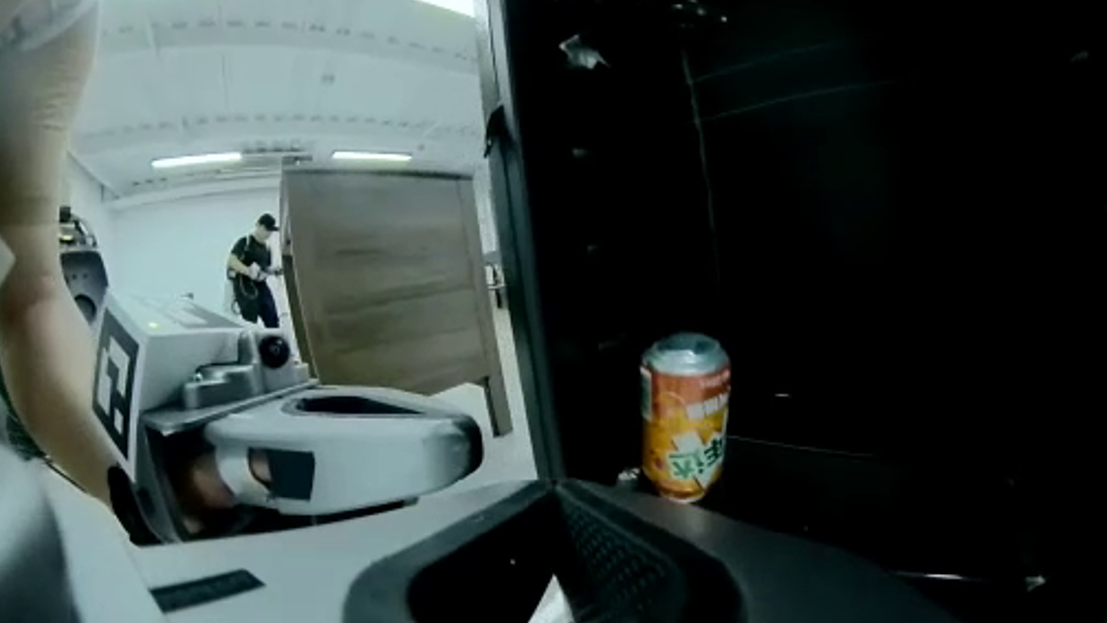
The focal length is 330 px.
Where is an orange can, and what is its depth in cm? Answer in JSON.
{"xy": [687, 414], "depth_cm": 20.5}
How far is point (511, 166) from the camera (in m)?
0.202
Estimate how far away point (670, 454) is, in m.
0.215
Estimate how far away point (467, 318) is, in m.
0.921
